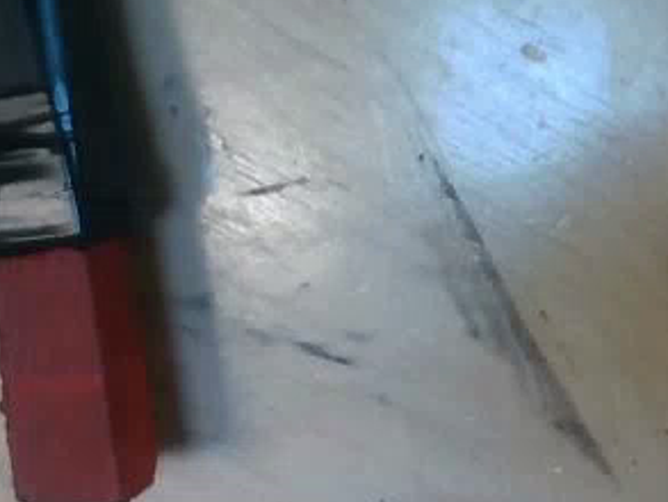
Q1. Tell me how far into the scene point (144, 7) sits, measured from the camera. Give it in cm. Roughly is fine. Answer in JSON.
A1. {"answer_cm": 26}

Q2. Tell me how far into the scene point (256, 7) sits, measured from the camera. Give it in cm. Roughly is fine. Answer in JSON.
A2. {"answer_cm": 25}

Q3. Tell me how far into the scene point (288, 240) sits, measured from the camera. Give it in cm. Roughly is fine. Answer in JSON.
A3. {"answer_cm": 26}

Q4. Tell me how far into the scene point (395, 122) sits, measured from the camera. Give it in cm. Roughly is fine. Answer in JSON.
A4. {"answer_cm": 25}

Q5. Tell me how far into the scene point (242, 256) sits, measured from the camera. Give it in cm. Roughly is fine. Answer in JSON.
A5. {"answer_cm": 26}

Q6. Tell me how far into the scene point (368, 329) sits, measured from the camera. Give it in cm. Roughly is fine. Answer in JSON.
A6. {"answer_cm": 26}

